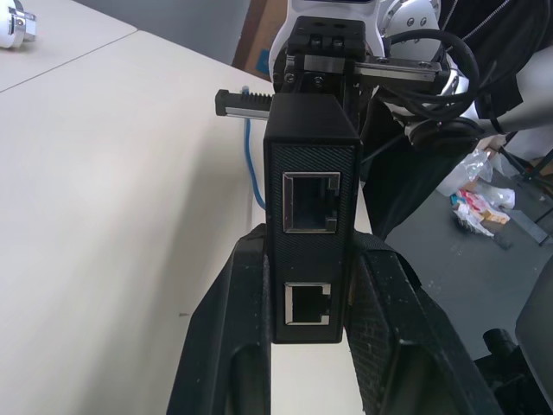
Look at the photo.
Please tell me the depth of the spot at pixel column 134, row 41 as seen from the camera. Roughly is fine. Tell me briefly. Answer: Maybe 54cm.
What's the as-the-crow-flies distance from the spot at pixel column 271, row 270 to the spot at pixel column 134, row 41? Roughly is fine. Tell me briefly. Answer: The distance is about 58cm.
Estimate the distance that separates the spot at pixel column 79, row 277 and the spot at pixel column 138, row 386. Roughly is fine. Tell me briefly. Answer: The distance is about 8cm.
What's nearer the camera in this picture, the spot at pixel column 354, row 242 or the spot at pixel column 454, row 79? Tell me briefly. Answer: The nearer one is the spot at pixel column 354, row 242.
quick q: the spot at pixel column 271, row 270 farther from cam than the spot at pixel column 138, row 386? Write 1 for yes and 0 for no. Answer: 0
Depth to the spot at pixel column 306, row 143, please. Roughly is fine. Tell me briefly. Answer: 7cm.
